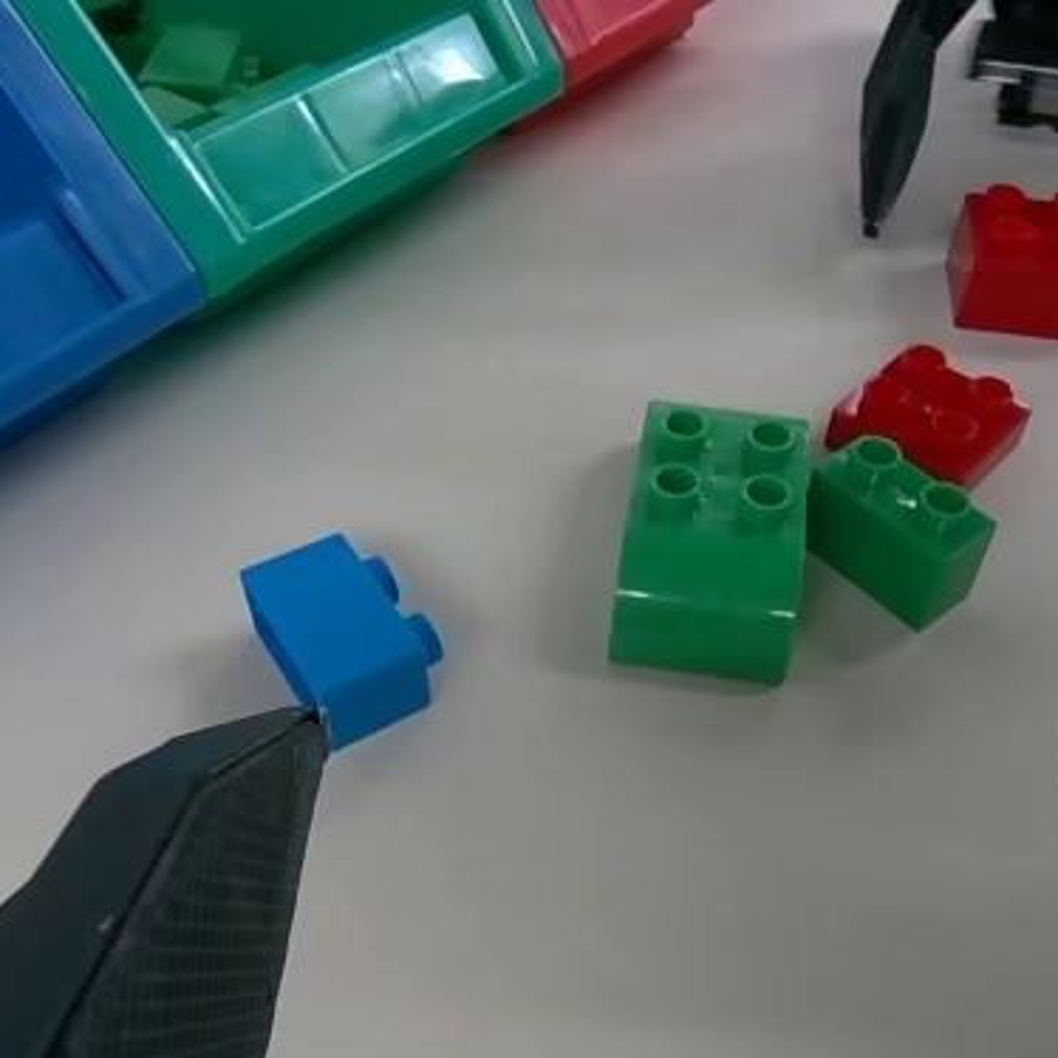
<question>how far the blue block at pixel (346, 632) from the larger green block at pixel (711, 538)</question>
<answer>About 64 mm.</answer>
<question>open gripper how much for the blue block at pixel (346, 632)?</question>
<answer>About 22 mm.</answer>
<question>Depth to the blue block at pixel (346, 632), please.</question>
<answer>About 183 mm.</answer>
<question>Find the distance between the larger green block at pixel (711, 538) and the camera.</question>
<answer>About 194 mm.</answer>
